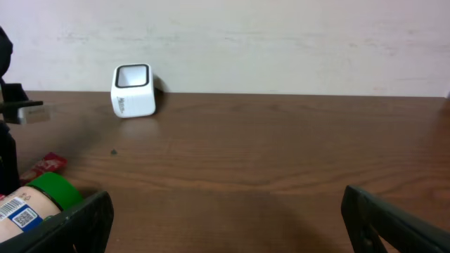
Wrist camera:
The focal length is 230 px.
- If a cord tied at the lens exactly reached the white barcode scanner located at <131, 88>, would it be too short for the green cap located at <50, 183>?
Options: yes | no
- no
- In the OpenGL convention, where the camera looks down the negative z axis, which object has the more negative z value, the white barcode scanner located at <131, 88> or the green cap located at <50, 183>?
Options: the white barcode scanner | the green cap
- the white barcode scanner
